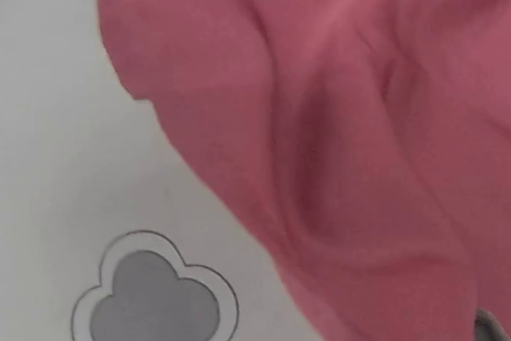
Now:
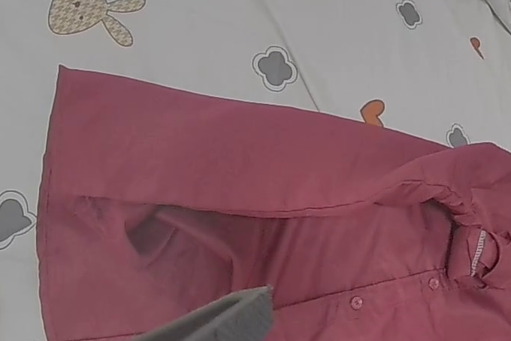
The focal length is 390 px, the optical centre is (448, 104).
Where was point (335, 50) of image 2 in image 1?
out of view
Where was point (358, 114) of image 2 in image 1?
out of view
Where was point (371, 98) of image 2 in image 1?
out of view
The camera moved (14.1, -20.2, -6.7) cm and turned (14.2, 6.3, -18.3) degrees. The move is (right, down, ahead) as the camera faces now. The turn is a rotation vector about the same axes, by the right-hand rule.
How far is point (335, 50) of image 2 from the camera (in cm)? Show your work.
Same point in image 1: out of view, so can't triangulate
Estimated depth: about 43.7 cm
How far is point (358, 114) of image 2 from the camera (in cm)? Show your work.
Same point in image 1: out of view, so can't triangulate
Estimated depth: about 42.7 cm
